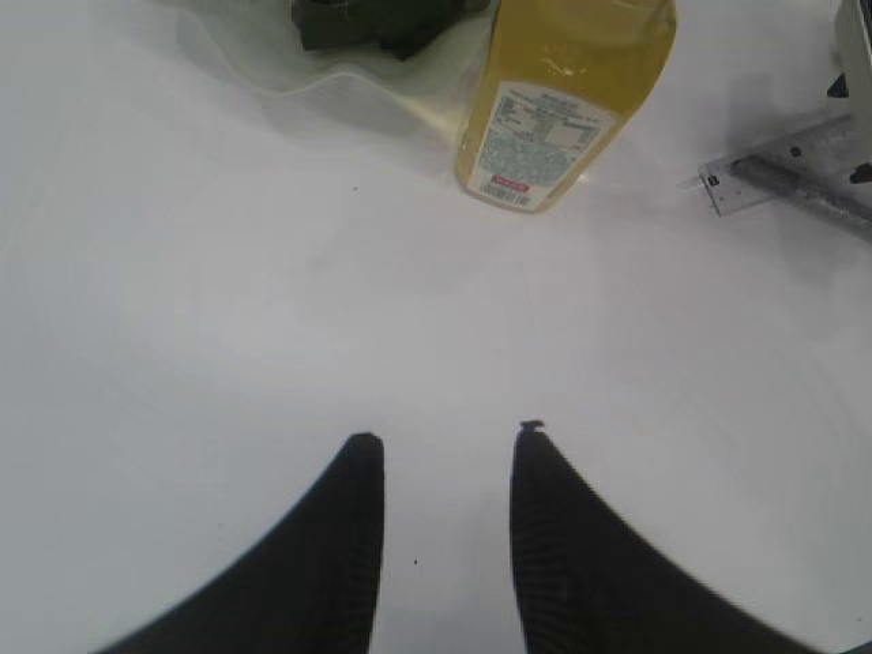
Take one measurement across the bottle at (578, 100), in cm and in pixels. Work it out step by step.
Real size ≈ 5.3 cm
Edges: (484, 73), (631, 116)
Size in pixels = √((631 - 484)² + (116 - 73)²) = 153 px
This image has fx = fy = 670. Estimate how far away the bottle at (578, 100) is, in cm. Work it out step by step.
Distance = focal length × real size / size in pixels = 670 × 5.3 / 153 = 23.2 cm
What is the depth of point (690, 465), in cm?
34.0
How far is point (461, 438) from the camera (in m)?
0.33
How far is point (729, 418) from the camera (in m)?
0.34
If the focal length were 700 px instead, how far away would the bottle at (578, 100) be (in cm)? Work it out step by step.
Distance = focal length × real size / size in pixels = 700 × 5.3 / 153 = 24.2 cm
